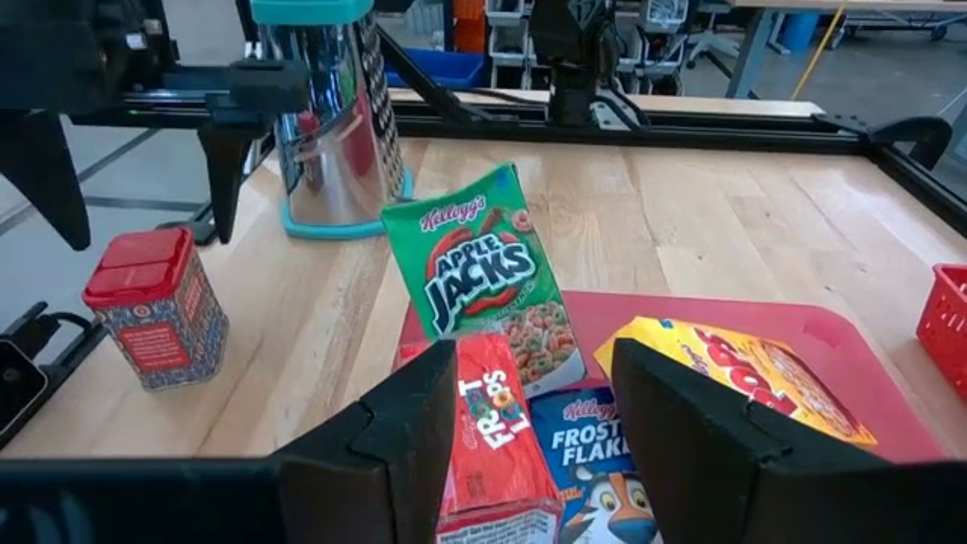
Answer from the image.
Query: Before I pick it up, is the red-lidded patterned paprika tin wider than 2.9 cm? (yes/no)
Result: yes
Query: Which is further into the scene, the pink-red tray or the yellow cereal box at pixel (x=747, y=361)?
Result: the pink-red tray
